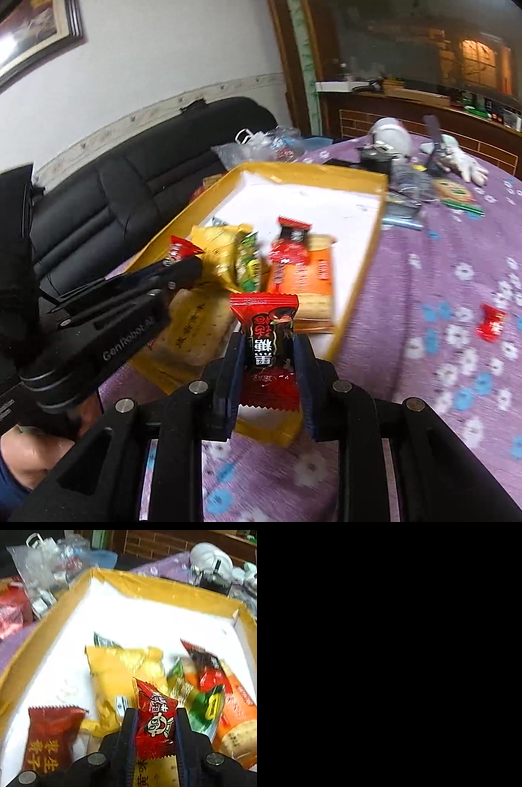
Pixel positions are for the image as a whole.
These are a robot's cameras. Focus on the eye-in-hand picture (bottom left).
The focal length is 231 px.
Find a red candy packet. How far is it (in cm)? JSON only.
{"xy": [157, 720], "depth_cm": 10.6}
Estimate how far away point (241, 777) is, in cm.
6.6
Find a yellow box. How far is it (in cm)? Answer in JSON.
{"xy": [256, 631], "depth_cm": 26.9}
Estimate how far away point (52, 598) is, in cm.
85.0
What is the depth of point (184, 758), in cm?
8.1
